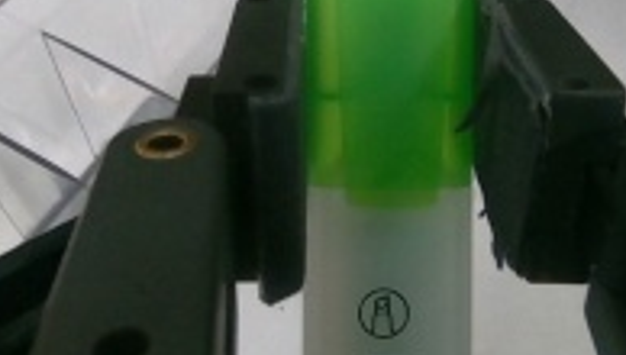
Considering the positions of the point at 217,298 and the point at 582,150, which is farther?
the point at 582,150

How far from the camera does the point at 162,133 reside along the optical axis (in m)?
0.081

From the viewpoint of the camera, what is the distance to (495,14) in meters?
0.099

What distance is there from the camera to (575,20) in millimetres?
343

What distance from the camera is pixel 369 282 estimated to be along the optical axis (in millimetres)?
106

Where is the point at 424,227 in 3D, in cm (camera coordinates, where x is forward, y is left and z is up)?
(10.5, -1.7, -0.7)

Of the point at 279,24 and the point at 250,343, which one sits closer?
the point at 279,24

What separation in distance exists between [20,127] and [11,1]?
0.051 metres

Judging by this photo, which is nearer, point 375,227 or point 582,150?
point 582,150

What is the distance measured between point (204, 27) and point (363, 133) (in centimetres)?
16.5

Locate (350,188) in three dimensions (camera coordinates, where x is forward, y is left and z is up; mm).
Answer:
(104, -6, -1)

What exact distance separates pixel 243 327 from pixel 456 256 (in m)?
0.167

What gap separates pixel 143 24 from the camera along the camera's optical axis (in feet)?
0.868

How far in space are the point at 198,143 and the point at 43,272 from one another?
0.022 m

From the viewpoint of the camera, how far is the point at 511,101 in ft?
0.294

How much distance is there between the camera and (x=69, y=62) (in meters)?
0.241

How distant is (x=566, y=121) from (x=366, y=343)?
4.7cm

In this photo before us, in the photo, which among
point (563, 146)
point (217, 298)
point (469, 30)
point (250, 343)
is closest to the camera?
point (217, 298)

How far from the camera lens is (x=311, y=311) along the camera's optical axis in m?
0.109

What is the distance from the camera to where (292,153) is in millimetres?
83

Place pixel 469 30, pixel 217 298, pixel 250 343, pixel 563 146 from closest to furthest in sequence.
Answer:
pixel 217 298 < pixel 563 146 < pixel 469 30 < pixel 250 343

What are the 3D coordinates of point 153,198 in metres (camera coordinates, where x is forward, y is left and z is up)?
(0.071, 0.016, -0.002)

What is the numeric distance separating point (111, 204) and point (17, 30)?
0.542 feet
